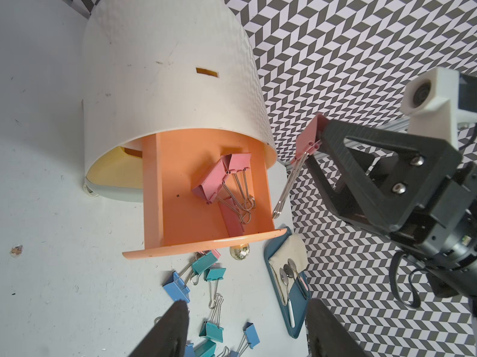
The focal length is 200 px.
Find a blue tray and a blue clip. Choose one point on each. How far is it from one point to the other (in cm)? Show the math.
Blue tray: at (299, 303), depth ≈ 74.4 cm
Blue clip: at (176, 287), depth ≈ 35.8 cm
Gap in the image plane ≈ 41.0 cm
Depth gap = 74.4 - 35.8 = 38.6 cm
Distance = sqrt(gap in the image plane^2 + depth gap^2) = sqrt(41.0^2 + 38.6^2) = 56.3 cm
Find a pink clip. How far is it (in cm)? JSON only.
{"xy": [207, 189], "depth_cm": 23.3}
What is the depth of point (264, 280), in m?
0.61
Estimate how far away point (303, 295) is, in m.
0.78
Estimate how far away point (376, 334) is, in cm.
69.5
